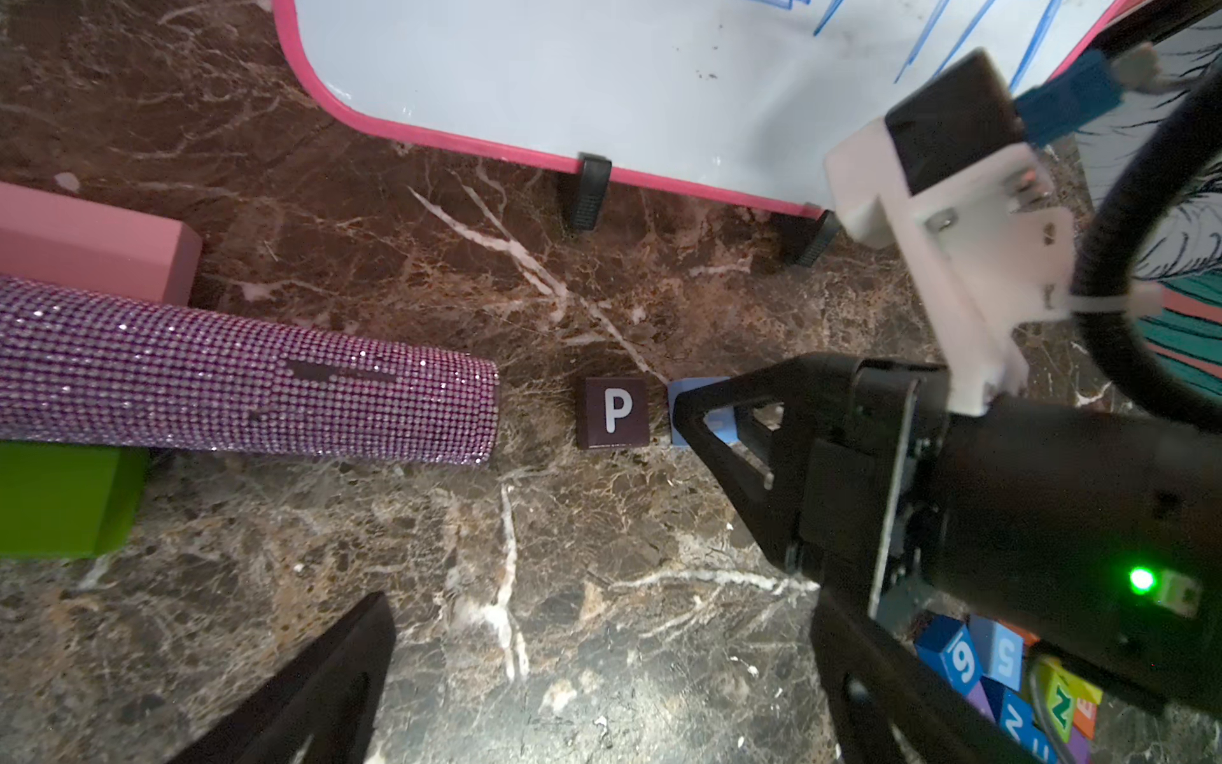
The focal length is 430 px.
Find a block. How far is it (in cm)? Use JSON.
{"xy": [613, 402], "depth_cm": 18.5}
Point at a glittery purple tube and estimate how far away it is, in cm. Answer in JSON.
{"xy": [116, 372], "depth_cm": 10.9}
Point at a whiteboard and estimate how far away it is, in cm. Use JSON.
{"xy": [706, 91], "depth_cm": 17.8}
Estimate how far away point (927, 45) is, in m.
0.192
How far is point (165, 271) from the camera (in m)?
0.133
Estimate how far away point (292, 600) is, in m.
0.146
